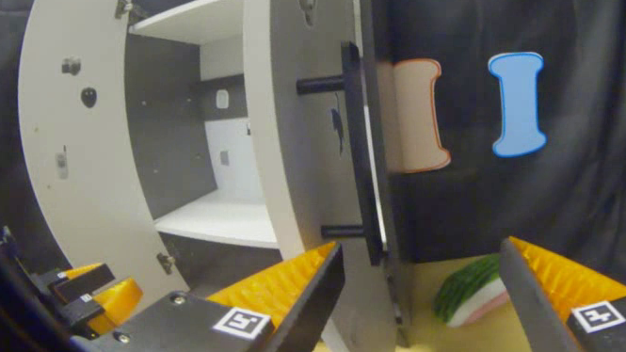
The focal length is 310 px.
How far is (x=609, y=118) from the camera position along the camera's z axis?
1.562 ft

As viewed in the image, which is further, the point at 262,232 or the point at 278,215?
the point at 262,232

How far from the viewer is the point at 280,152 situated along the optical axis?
0.14 metres

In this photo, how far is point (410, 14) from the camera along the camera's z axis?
0.61 metres

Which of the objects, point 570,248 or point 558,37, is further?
point 570,248

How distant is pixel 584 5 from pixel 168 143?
1.13 metres

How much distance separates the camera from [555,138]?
563 millimetres

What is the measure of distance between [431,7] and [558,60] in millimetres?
364

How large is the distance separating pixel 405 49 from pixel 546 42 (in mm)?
366

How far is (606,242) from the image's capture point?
1.899 feet

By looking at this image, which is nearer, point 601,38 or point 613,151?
point 601,38

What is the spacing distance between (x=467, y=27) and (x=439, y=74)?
154 mm

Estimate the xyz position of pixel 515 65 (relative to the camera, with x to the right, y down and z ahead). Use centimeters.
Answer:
(46.7, -29.1, 54.6)

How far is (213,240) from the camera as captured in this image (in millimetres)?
539

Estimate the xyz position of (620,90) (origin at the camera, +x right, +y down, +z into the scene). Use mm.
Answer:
(772, -217, 436)

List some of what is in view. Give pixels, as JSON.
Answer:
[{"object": "watermelon-slice toy", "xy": [473, 288]}]

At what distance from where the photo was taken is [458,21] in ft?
1.85

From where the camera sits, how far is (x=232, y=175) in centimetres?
81.7
